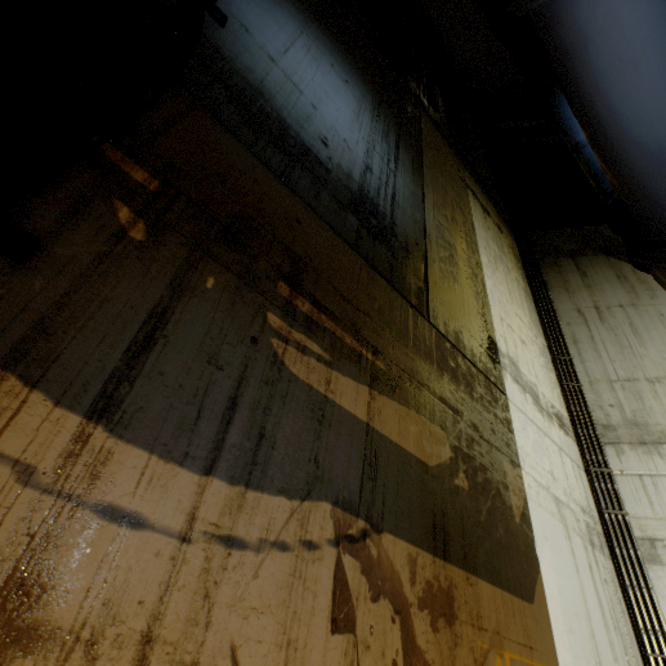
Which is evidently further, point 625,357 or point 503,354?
point 625,357

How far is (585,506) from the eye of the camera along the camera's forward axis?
185 inches

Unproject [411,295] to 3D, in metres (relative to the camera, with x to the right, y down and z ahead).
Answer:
(0.74, -0.34, 3.78)

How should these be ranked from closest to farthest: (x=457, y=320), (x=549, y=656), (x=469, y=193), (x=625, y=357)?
(x=549, y=656) → (x=457, y=320) → (x=625, y=357) → (x=469, y=193)

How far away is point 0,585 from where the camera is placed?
1.11 m

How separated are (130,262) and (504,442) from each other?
3.48m

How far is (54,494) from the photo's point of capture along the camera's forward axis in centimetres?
128

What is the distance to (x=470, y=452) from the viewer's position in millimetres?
3254

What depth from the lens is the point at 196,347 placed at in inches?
73.6

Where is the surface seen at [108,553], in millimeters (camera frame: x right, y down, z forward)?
(-687, 681, 1299)

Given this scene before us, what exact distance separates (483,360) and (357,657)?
328 centimetres

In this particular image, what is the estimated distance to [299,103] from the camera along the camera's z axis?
386 cm

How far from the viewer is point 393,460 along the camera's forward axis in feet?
8.20

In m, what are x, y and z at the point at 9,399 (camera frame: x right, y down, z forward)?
(-0.98, 0.20, 1.31)

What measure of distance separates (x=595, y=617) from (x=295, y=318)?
155 inches

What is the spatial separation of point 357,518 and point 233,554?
73cm

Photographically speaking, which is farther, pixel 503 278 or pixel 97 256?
pixel 503 278

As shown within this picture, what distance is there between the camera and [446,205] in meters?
6.12

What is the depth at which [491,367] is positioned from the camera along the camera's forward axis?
14.7 feet

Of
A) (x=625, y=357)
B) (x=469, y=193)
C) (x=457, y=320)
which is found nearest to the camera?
(x=457, y=320)

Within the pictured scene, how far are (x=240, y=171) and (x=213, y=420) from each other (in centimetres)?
169

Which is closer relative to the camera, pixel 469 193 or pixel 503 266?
pixel 503 266

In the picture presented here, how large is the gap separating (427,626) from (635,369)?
615 cm
